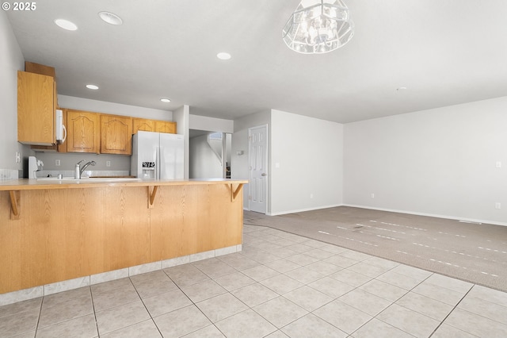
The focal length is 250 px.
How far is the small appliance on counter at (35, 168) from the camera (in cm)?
339.5
